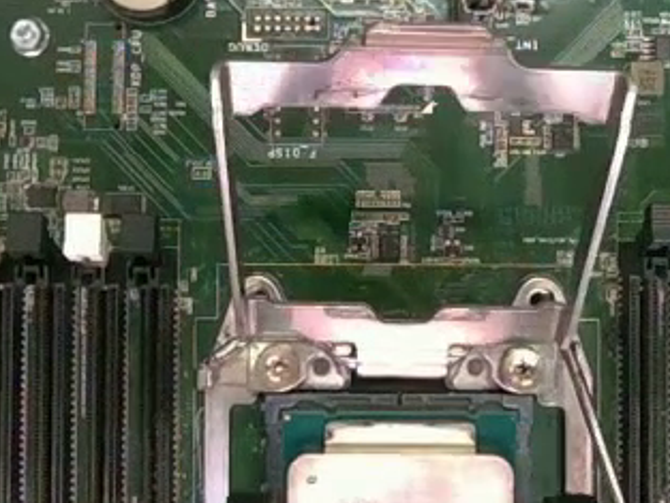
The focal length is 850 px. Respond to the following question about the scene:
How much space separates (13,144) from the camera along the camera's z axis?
170 millimetres

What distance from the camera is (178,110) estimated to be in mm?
169

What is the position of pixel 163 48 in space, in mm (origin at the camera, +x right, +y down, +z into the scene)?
(-34, -41, 169)

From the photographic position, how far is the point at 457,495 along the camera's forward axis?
0.527ft

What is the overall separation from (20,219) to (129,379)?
38 millimetres

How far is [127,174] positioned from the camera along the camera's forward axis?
0.557 feet

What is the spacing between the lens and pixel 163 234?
16.9cm

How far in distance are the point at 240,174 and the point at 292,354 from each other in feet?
0.120

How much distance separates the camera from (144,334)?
168mm

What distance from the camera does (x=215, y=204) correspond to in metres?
0.169

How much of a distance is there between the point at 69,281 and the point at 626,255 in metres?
0.108

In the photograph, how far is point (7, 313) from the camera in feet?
0.549

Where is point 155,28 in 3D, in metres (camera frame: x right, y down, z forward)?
(-0.036, -0.045, 0.169)

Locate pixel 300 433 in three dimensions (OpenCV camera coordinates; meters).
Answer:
(-0.006, 0.034, 0.163)

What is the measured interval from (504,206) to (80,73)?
0.089 metres

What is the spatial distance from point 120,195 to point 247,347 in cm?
3.9

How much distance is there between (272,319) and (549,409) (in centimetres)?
5.6

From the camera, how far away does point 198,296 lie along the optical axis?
6.67 inches
